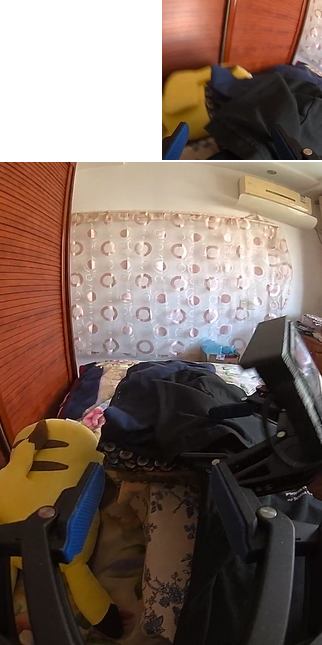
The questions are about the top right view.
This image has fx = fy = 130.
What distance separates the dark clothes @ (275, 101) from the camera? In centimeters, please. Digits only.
16
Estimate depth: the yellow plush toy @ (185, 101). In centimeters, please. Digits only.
35
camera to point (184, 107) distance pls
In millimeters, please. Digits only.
336
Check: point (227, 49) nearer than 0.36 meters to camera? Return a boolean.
False
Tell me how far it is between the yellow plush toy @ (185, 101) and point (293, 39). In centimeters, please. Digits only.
102
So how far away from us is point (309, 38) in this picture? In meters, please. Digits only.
1.78
